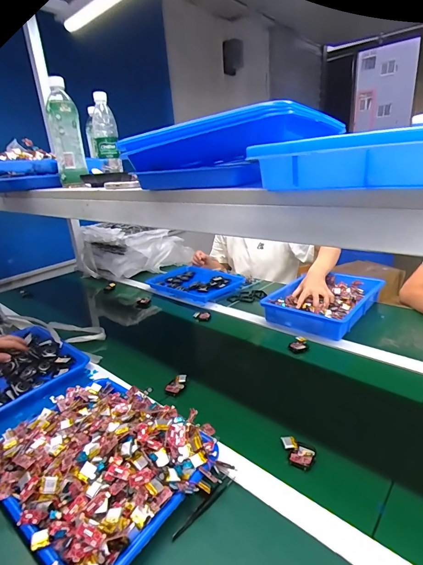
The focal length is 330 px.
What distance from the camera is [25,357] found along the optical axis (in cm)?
79.1

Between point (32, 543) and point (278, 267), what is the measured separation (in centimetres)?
111.7

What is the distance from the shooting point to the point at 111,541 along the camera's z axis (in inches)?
15.40

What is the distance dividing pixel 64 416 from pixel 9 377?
0.815 ft

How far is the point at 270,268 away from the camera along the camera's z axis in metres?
1.329

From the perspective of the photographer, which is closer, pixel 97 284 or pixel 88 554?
pixel 88 554

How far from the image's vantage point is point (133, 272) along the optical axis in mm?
1335

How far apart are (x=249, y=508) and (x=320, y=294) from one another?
2.048 feet

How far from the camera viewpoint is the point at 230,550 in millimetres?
416

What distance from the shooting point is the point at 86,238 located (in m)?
1.403

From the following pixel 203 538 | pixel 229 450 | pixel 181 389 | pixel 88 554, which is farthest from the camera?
pixel 181 389

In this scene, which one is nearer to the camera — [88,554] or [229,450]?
[88,554]

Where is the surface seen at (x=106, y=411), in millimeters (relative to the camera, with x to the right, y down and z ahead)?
(-179, 220, 555)

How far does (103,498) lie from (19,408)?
35.3 centimetres

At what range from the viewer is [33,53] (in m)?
1.128

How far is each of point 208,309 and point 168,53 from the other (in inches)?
73.14

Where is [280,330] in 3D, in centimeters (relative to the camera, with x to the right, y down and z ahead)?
(19.2, 13.4, 90.4)

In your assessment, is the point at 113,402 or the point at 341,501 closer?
the point at 341,501

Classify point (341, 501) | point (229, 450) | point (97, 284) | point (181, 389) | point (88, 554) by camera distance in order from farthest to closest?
point (97, 284)
point (181, 389)
point (229, 450)
point (341, 501)
point (88, 554)

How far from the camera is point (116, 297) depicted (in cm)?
132.0

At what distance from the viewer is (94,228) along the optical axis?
148.7 cm

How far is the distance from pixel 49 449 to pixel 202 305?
2.088ft

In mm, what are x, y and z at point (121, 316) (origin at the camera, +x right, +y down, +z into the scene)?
(-377, 143, 1361)
